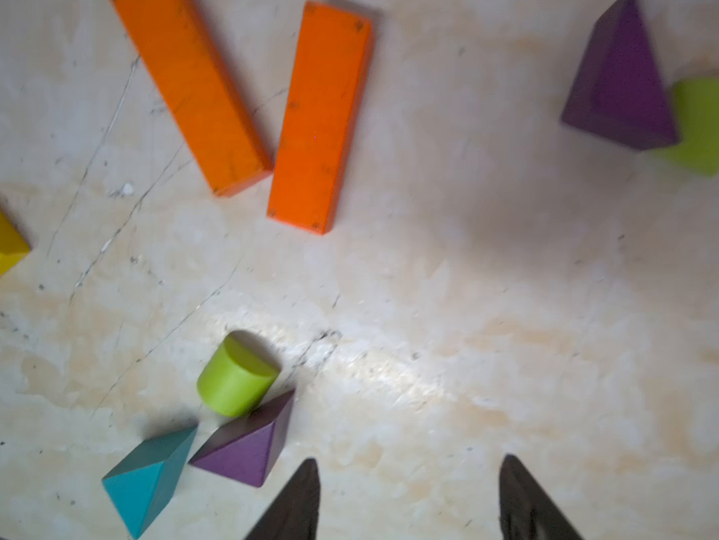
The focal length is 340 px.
### A person stands in front of the camera, facing it. Which of their hands, left or right, is nearer to the purple triangle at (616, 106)?
left

### In the camera image, if the gripper moves a little to the left, is it moving away from or toward the purple triangle?
away from

### To approach the lime-green rounded stub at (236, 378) from its side facing away from the gripper, should you come in from the right or left, in the camera's view?
left

### Pushing it away from the image centre, which direction does the lime-green rounded stub go: left or right?
left

